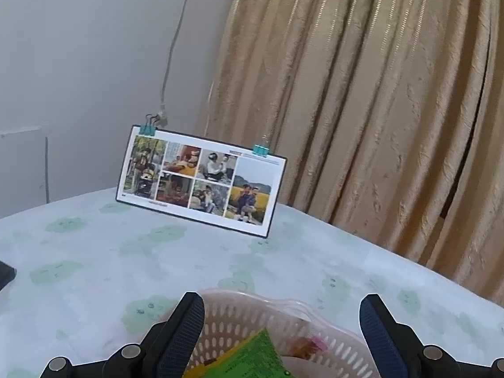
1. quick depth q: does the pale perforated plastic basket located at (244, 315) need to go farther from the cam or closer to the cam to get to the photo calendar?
Farther
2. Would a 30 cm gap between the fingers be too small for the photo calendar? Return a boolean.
False
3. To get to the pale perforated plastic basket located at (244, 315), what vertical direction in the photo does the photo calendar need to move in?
Down
